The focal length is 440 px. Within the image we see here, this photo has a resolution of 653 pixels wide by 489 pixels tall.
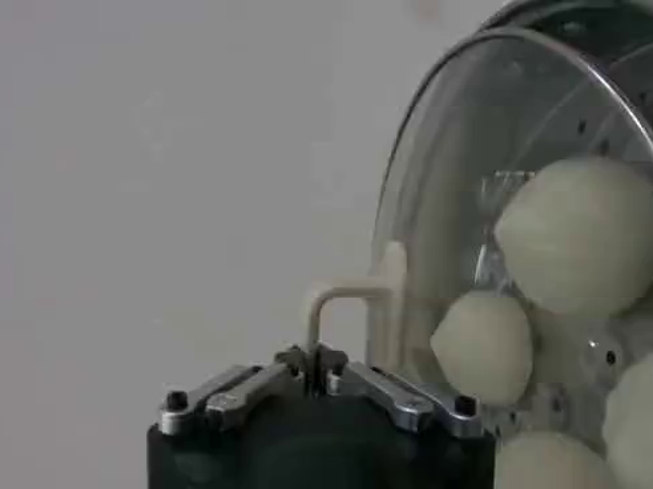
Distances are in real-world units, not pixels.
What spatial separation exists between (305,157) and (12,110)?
1.101 feet

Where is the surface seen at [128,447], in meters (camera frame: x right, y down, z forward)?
(-0.246, 0.252, 0.521)

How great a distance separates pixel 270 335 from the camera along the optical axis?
0.534 m

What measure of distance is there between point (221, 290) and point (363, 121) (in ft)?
0.855

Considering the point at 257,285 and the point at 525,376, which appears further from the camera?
the point at 257,285

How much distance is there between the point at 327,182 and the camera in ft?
1.713

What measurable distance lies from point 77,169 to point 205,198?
0.150 metres

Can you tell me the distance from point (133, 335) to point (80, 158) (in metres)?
0.217

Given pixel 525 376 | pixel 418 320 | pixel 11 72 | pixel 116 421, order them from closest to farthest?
1. pixel 525 376
2. pixel 418 320
3. pixel 11 72
4. pixel 116 421

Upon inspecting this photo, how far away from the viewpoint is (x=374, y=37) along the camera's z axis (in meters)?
0.506

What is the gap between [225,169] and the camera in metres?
0.503

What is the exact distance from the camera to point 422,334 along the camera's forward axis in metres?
0.333

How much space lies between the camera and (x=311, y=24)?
496 millimetres

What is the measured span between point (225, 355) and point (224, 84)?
0.321m

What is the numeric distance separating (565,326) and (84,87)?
20.14 inches

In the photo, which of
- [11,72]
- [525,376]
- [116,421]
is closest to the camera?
[525,376]

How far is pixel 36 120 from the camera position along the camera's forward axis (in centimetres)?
46.7

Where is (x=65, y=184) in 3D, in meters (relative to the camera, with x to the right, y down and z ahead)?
(-0.301, -0.070, 0.479)

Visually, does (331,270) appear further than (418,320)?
Yes

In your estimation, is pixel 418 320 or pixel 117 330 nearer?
pixel 418 320

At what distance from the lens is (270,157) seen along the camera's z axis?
50.8 centimetres

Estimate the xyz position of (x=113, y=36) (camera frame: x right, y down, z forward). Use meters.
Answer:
(-0.239, -0.234, 0.470)

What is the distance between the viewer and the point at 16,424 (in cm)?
49.3
